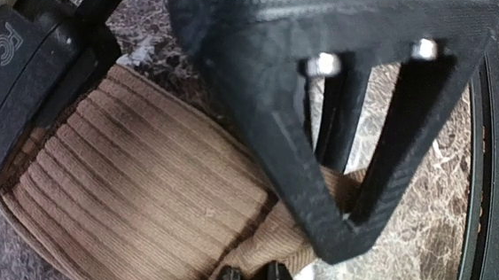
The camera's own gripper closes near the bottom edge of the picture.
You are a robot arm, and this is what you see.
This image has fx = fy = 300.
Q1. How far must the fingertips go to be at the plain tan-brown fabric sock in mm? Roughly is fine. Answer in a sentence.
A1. The Euclidean distance from the gripper fingertips to the plain tan-brown fabric sock is 49 mm.

